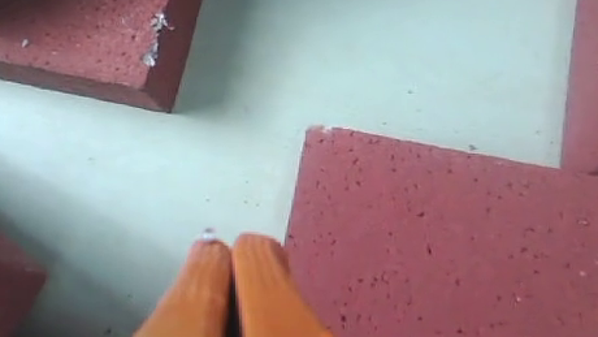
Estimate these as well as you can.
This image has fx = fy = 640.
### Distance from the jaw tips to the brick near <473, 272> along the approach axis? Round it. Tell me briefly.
4 inches or so.

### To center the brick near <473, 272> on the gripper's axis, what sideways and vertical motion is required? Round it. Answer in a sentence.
The gripper should go 4 inches right and 3 inches down.

